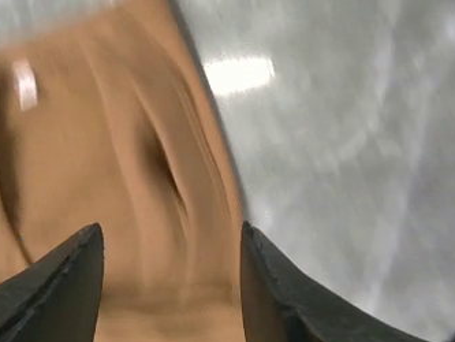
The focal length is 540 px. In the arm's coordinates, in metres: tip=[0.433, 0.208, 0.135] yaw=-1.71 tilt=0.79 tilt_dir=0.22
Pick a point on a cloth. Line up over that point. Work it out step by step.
Cloth: at (73, 127)
Spot straight below the gripper: (264, 174)
Offset right in the image ≈ -0.103 m
Offset up in the image ≈ 0.022 m
Image right, in the arm's axes = (cos(yaw), sin(yaw)) = (cos(-1.71), sin(-1.71)) = (-0.139, -0.990)
Image up, in the arm's axes = (-sin(yaw), cos(yaw)) = (0.990, -0.139)
Move = offset right * image right + offset up * image up = -0.103 * (-0.139, -0.990) + 0.022 * (0.990, -0.139) = (0.036, 0.099) m
New position = tip + move = (0.433, 0.208) + (0.036, 0.099) = (0.469, 0.307) m
Distance to move = sqrt(0.036^2 + 0.099^2) = 0.105 m
Lined up before the move (within 0.02 m)? 0.105 >= 0.02, so no
